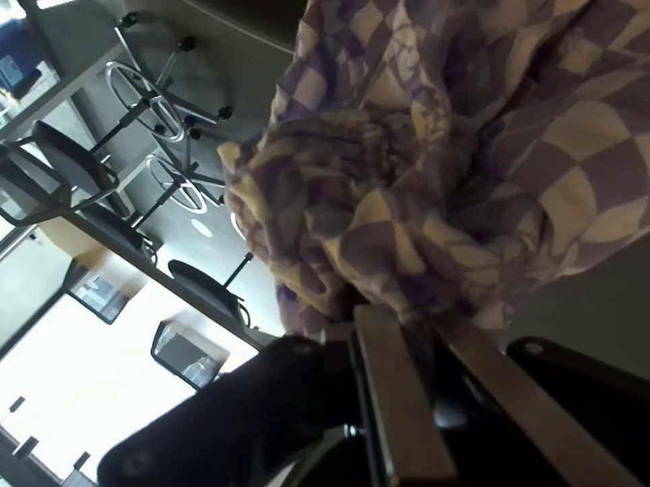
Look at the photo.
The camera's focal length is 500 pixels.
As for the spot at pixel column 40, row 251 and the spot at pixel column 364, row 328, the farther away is the spot at pixel column 40, row 251.
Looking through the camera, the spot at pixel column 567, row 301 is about 2.39 m away.
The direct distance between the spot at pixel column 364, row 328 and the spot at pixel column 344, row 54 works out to 0.11 m.
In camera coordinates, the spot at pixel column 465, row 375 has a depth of 0.12 m.
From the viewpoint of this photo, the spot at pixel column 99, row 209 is 2.52 m away.
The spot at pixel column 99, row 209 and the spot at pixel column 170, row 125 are 0.68 m apart.
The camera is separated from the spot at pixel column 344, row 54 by 0.19 m.
